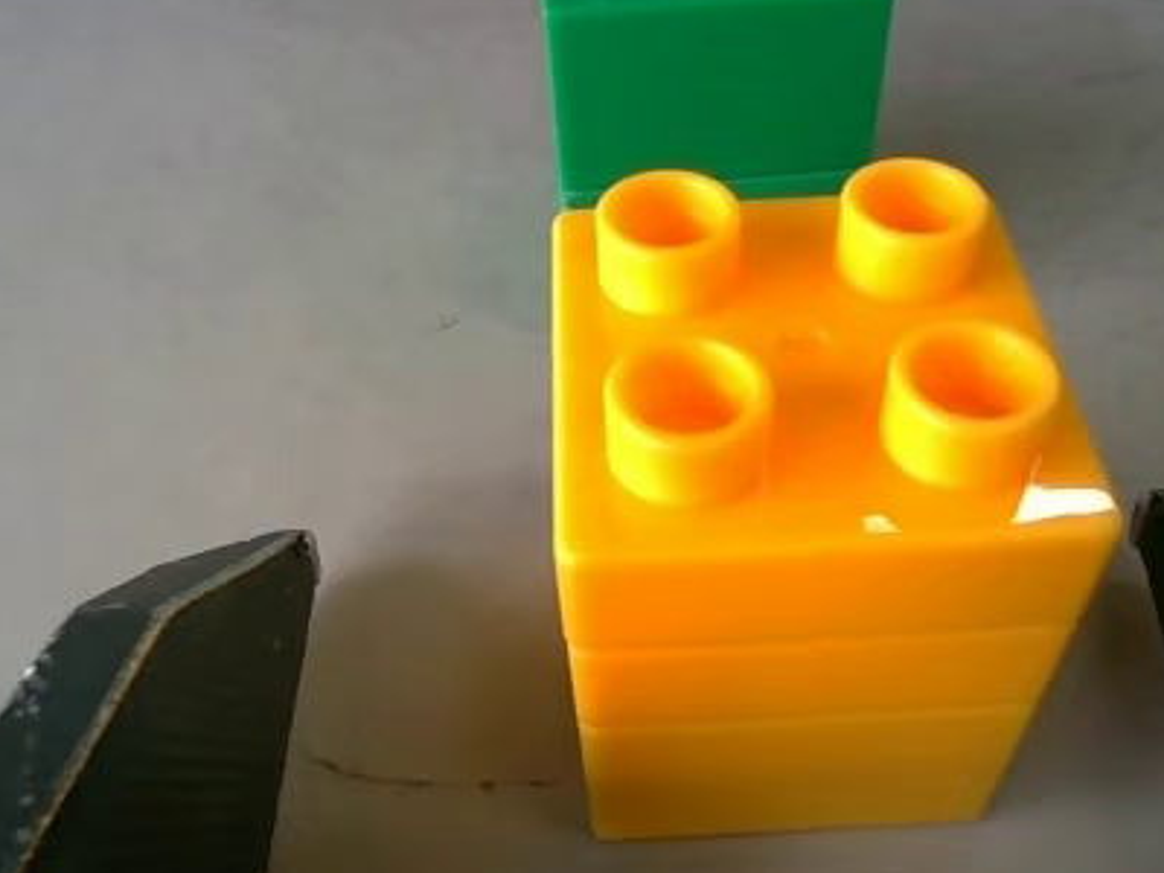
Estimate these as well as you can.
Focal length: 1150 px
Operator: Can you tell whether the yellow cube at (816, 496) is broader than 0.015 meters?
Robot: Yes.
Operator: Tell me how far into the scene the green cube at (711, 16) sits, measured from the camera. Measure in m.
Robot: Around 0.104 meters.
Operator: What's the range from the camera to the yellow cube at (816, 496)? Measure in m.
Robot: Around 0.068 meters.
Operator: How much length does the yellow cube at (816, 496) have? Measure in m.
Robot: Around 0.047 meters.
